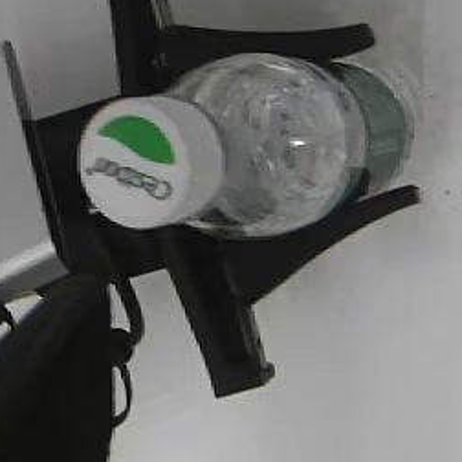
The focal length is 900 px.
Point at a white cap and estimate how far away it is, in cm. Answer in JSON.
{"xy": [151, 149], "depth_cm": 20.8}
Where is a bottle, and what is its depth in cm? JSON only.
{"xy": [261, 140], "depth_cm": 25.5}
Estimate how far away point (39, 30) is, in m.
0.43
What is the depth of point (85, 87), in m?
0.42
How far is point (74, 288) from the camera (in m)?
0.11
